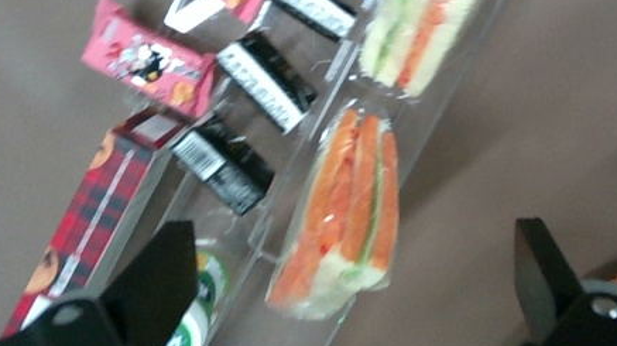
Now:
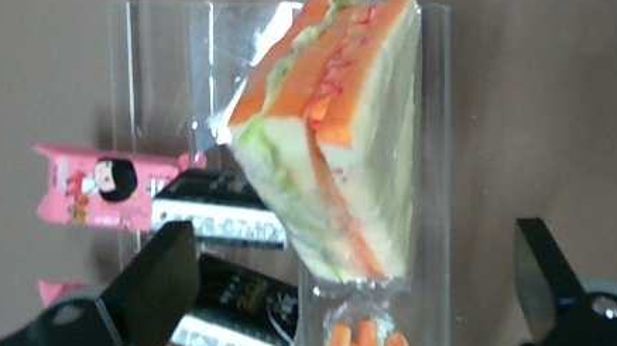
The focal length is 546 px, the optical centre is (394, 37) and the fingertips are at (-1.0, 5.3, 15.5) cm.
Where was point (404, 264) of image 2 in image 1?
[424, 86]
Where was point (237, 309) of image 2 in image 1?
[278, 72]
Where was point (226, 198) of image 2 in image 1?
out of view
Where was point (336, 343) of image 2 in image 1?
[347, 120]
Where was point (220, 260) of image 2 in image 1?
[269, 41]
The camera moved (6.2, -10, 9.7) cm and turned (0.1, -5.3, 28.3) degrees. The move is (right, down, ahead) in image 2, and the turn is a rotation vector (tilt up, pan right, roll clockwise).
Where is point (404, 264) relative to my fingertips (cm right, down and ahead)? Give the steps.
Same point in image 1: (424, 86)
Lens distortion: small
With the camera's turn undone = (424, 86) rotated by (-0.1, 5.3, -28.3) degrees = (493, 55)
Disparity in y = 55 − 264 = -209 px
Pixels from centre = 55 − 37 = 18 px
Depth = (focal length × move down − pixels from centre × move ahead) / disparity = (546 × (-10) − 18 × 9.7) / (-209) = (-5460 − 174.6) / (-209) = -5634.6 / (-209) = 27.0 cm
Right of the camera = (x − centre x) × depth / focal length = (404 − 394) × 27.0 / 546 = 0.5 cm
Down from the camera = (y − centre y) × depth / focal length = (264 − 37) × 27.0 / 546 = 11.2 cm
From the fingertips = (right, down, depth) − fingertips = (0.5, 11.2, 27.0) − (-1.0, 5.3, 15.5) = (1.5, 5.9, 11.5) cm
If I closed now, would that point be between the fingertips? no
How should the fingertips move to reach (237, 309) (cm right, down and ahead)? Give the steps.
Same point in image 1: (278, 72)
Lens distortion: small
With the camera's turn undone = (278, 72) rotated by (-0.1, 5.3, -28.3) degrees = (358, 110)
Disparity in y = 110 − 309 = -199 px
Pixels from centre = 110 − 37 = 73 px
Depth = (focal length × move down − pixels from centre × move ahead) / disparity = (546 × (-10) − 73 × 9.7) / (-199) = (-5460 − 708.1) / (-199) = -6168.1 / (-199) = 31.0 cm
Right of the camera ≈ -9.0 cm
Down from the camera ≈ 15.6 cm
From the fingertips = (right, down, depth) − fingertips = (-9.0, 15.6, 31.0) − (-1.0, 5.3, 15.5) = (-8.0, 10.3, 15.5) cm
If I closed now, would that point be between the fingertips? no
